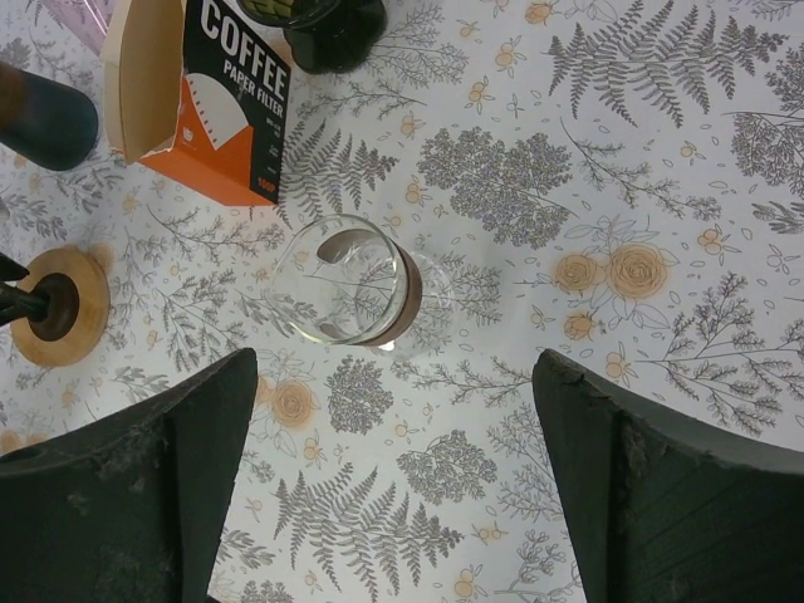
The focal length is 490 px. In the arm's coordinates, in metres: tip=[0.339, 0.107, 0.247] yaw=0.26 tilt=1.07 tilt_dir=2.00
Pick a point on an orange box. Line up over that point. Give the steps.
Orange box: pixel (196, 88)
Spot straight below the gripper: (484, 373)
Gap right in the picture ≈ -0.178 m
Gap up in the picture ≈ 0.197 m
Picture right, in the arm's axes = (cos(yaw), sin(yaw)) = (cos(0.26), sin(0.26)) = (0.966, 0.257)
Picture up, in the arm's axes = (-sin(yaw), cos(yaw)) = (-0.257, 0.966)
Move = gap right · picture right + gap up · picture up = -0.178 · (0.966, 0.257) + 0.197 · (-0.257, 0.966) = (-0.223, 0.145) m
Goal = tip + move = (0.339, 0.107) + (-0.223, 0.145) = (0.116, 0.252) m
Length of the move = √((-0.223)² + 0.145²) = 0.266 m
Lined up already (within 0.02 m)? 0.266 ≥ 0.02, so no
